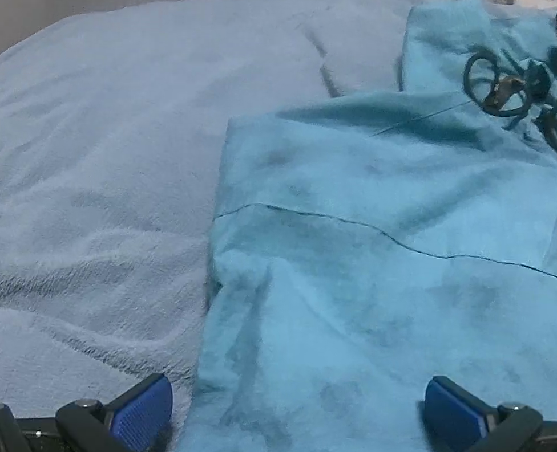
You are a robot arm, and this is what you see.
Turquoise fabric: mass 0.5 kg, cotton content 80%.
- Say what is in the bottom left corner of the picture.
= It is one of the gripper's fingers, dark with a blue pad.
- Need to know the nearer one: the pale blue blanket at (47, 155) or the spot at (113, 290).
= spot at (113, 290)
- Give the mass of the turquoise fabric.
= The turquoise fabric has a mass of 0.5 kg.
- Which one is closer to the lens, the spot at (39, 8) or the spot at (122, 143), in this image?
= spot at (122, 143)
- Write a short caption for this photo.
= Turquoise fabric on a greyish-lavender cover
- Which sits in front relative to the camera, the spot at (476, 367) or the point at (543, 98)?
= spot at (476, 367)
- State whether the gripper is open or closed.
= Open
